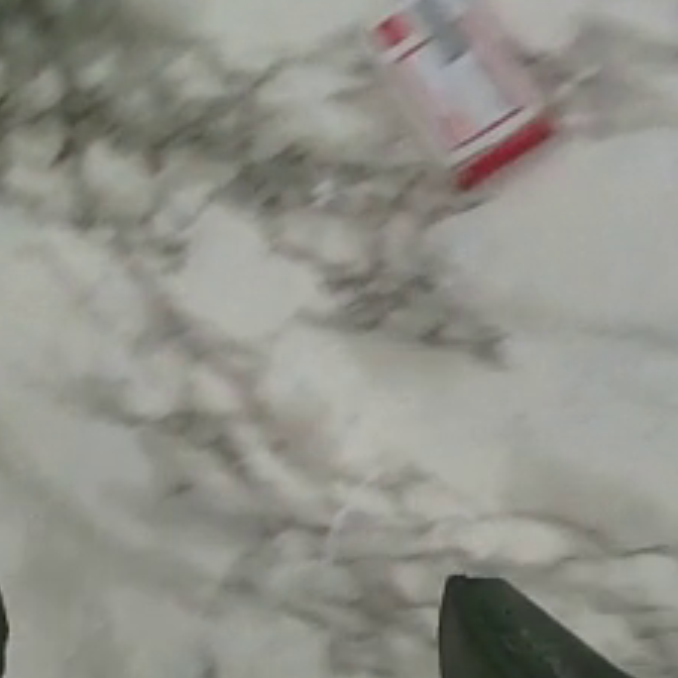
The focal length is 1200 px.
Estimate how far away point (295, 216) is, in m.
0.412
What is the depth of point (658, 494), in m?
0.348
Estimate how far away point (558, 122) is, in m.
0.387
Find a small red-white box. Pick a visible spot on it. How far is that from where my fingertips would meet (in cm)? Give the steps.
Where the fingertips would meet: at (220, 597), depth ~ 14.9 cm
Small red-white box: at (446, 59), depth ~ 39.0 cm
Forward = object depth - fingertip depth = 39.0 - 14.9 = 24.1 cm
Right of the fingertips ~ 6.3 cm
Down from the fingertips ~ -14.6 cm
Total distance = sqrt(forward**2 + right**2 + down**2) = sqrt(24.1**2 + 6.3**2 + (-14.6)**2) = 28.9 cm
